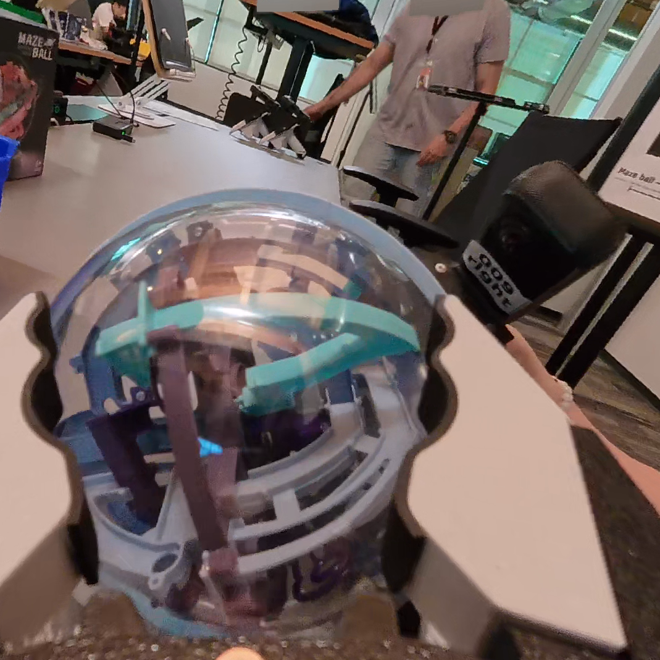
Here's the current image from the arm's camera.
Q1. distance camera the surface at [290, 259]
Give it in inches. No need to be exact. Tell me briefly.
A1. The surface at [290, 259] lies at roughly 6 in from the camera.

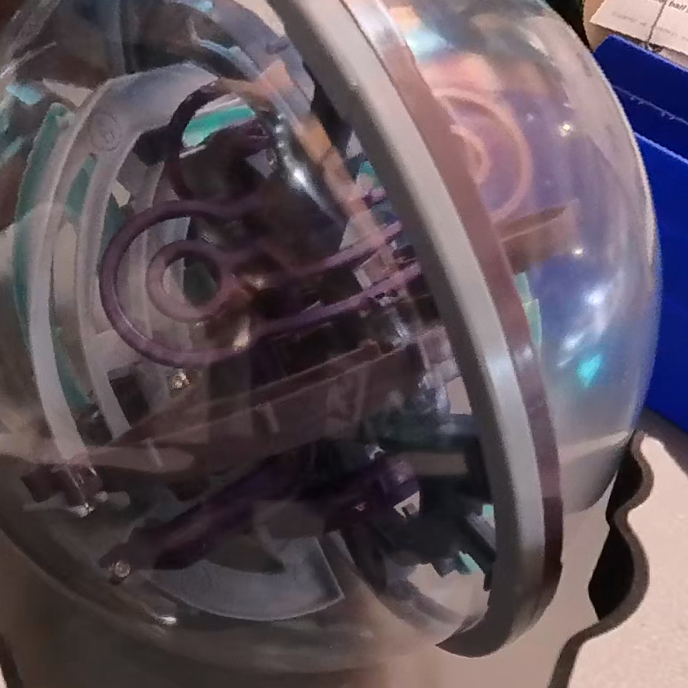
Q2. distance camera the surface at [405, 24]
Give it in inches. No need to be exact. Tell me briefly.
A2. The surface at [405, 24] lies at roughly 4 in from the camera.

